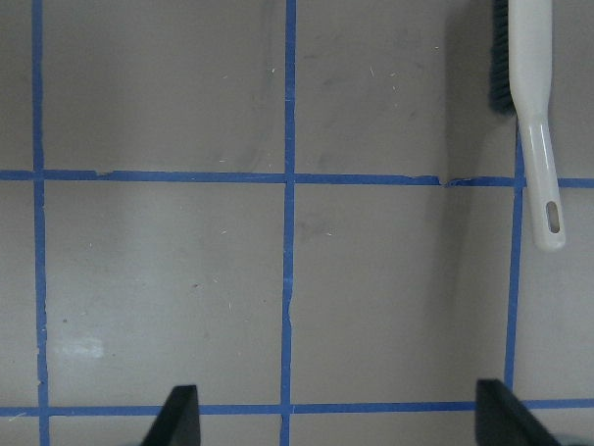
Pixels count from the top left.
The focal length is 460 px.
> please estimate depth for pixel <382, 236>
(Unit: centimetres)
46.5 centimetres
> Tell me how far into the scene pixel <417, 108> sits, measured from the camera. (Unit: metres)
0.459 metres
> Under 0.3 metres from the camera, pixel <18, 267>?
no
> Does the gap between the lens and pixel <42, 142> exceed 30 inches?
no
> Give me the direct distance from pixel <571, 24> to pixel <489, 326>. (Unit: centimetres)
32.2 centimetres
